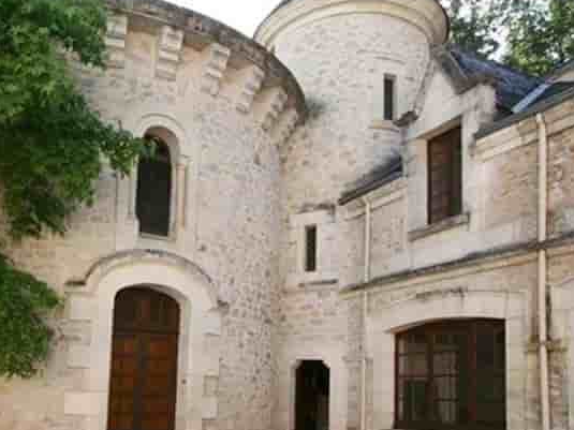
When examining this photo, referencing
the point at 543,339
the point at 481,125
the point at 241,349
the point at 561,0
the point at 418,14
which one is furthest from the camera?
the point at 561,0

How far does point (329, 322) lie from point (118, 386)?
3.42m

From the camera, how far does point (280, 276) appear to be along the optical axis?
40.1ft

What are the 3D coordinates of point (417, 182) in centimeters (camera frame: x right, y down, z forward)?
(170, -42, 1008)

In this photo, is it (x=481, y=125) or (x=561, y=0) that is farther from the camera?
(x=561, y=0)

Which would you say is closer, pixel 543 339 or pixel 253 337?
pixel 543 339

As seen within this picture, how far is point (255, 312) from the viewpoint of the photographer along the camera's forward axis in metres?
11.4

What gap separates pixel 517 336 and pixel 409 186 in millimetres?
2871

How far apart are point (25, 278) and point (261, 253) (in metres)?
3.96

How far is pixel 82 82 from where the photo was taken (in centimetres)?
982

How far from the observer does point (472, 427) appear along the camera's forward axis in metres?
8.71

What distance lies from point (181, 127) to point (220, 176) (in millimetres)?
910

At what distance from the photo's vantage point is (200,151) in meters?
10.6

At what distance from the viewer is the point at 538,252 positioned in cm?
778

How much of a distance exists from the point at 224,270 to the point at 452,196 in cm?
327

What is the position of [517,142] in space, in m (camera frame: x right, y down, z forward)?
(2.47, -0.78, 8.36)

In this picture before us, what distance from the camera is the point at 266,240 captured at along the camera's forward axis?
463 inches

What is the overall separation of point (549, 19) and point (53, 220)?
38.9 ft

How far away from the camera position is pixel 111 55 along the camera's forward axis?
9928 mm

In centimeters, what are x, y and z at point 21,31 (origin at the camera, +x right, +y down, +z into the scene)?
(-256, -177, 747)

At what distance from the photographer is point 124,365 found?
32.0 ft

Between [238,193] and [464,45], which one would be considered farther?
[464,45]

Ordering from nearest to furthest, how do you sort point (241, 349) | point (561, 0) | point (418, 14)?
point (241, 349)
point (418, 14)
point (561, 0)
